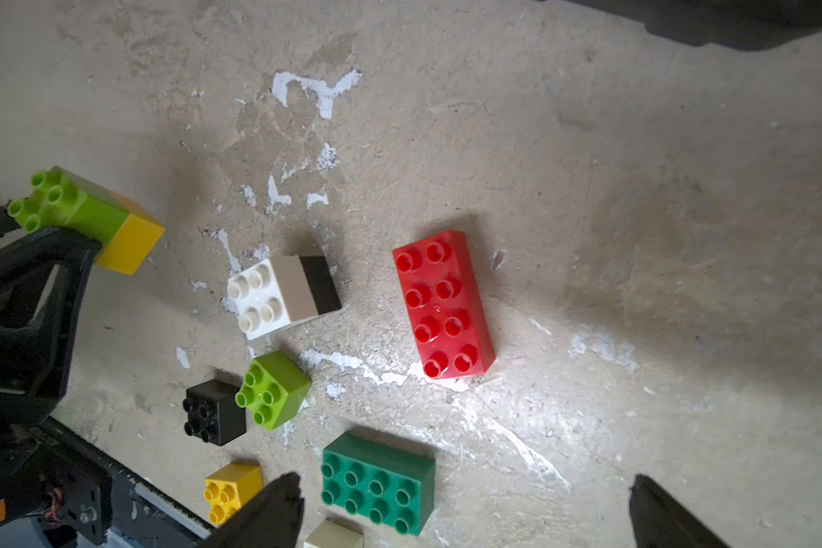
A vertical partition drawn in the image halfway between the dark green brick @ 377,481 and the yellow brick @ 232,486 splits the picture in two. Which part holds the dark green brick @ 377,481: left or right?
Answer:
right
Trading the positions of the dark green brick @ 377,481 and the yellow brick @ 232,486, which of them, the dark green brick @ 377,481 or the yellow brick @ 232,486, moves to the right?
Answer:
the yellow brick
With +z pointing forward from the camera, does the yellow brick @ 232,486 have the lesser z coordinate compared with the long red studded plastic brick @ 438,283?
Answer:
no
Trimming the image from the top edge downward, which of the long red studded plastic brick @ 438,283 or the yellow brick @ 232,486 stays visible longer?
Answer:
the yellow brick
